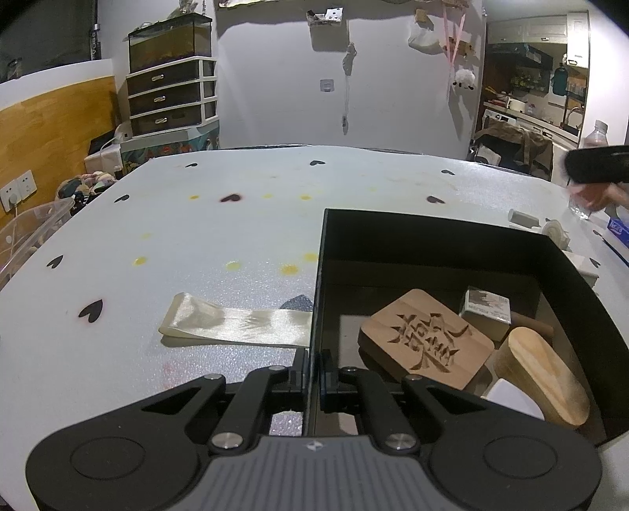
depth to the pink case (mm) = not visible
pixel of the cream satin ribbon strip = (236, 320)
camera-nearest of the spot at (518, 109) and the small grey printed carton = small grey printed carton
rounded wooden block pixel = (542, 373)
